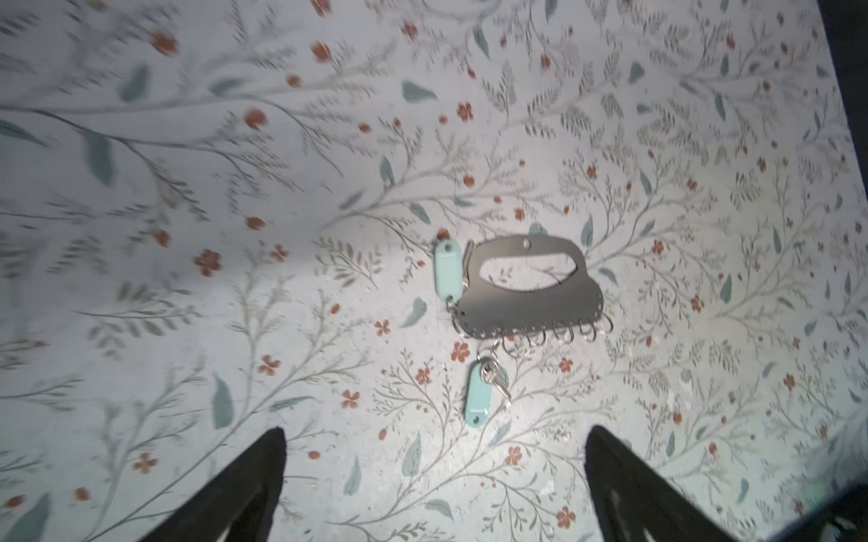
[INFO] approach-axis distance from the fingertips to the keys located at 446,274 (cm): 17
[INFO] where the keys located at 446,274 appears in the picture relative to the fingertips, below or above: above
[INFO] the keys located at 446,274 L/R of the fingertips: right
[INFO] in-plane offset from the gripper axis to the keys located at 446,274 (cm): 1 right, then 3 down
